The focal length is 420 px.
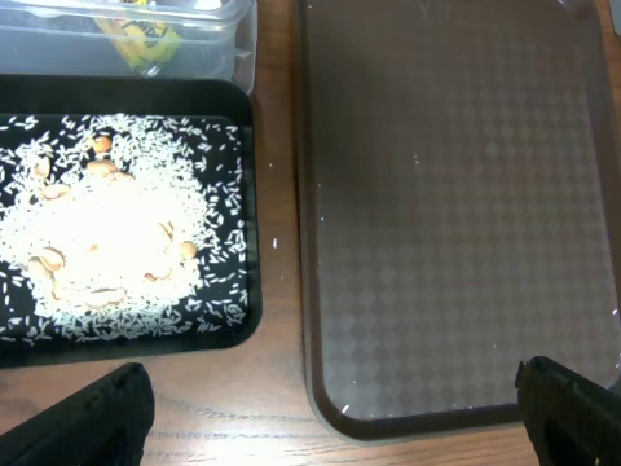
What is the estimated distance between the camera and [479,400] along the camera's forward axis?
1.079 feet

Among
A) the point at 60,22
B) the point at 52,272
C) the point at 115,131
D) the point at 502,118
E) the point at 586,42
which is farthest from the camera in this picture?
the point at 586,42

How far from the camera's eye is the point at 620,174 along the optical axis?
379 millimetres

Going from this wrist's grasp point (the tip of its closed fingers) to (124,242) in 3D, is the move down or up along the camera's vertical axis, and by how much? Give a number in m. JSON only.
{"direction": "up", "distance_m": 0.027}

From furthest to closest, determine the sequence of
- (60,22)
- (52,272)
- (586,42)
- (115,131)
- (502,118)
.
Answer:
(586,42)
(502,118)
(115,131)
(52,272)
(60,22)

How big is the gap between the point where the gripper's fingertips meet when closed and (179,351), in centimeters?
23.3

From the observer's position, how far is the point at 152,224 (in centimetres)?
31.2

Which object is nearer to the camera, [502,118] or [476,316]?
[476,316]

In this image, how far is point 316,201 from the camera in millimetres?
334

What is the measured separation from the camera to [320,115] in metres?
0.346

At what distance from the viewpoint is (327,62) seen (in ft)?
1.163

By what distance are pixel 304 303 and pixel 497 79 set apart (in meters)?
0.268

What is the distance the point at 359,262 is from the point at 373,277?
1.7 centimetres

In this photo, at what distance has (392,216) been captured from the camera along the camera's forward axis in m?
0.341

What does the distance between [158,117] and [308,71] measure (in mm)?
126

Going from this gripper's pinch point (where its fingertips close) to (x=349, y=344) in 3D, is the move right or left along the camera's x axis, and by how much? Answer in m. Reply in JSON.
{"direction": "right", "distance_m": 0.026}

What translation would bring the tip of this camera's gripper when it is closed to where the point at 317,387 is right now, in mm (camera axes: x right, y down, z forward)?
(2, 81, 216)

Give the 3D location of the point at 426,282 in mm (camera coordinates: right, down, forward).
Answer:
(94, 40, 337)

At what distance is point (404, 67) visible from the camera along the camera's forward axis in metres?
0.364

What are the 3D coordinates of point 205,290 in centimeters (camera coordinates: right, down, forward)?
(-7.7, 4.2, 31.1)

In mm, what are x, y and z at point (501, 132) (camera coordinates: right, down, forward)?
(172, -90, 368)

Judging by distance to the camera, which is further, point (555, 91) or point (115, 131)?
point (555, 91)

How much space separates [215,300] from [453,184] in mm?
216

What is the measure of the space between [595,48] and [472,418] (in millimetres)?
365

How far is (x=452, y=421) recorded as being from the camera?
32.1 centimetres

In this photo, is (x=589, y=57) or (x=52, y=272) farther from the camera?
(x=589, y=57)
